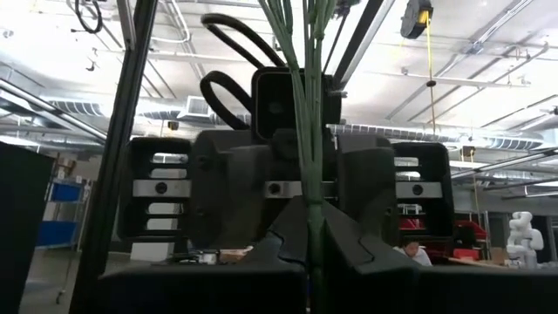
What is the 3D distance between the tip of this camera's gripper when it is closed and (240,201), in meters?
0.045

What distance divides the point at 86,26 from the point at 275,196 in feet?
12.240

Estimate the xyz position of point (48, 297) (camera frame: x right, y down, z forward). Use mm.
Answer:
(-2996, 1798, 3591)

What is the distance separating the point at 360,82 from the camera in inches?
143.96

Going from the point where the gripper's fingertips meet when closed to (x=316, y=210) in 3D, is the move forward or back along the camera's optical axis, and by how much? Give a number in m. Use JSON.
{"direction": "back", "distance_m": 0.020}

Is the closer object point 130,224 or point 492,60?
point 130,224

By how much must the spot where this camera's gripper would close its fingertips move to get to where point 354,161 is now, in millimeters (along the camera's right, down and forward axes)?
(26, -17, 31)

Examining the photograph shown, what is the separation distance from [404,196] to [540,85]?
463.1cm

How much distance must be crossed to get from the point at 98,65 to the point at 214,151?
422.2cm

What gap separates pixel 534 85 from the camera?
3.456m

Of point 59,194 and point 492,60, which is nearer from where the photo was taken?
point 492,60

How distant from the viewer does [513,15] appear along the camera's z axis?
259.0 cm

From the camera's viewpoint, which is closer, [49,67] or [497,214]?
[49,67]

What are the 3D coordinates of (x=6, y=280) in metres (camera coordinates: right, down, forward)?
(-2.177, 0.968, 2.219)

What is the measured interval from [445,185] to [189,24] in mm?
3372

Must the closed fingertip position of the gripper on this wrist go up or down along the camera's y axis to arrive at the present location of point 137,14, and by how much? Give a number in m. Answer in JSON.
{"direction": "up", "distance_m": 0.351}

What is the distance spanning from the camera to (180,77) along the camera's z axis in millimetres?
3885

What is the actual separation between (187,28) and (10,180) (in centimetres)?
207.3

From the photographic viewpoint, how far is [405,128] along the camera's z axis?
14.500ft

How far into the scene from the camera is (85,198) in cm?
440.3

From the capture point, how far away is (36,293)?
3624 millimetres

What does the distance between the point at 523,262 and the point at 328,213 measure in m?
3.846

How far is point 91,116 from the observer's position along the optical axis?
4165 mm

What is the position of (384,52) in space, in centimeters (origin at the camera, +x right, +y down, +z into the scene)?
(116.5, -117.9, 312.2)

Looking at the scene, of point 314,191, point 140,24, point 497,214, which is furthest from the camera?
point 497,214

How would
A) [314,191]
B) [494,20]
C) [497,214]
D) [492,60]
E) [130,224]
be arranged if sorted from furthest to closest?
[497,214] → [492,60] → [494,20] → [130,224] → [314,191]

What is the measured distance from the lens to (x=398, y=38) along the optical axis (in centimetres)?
292.6
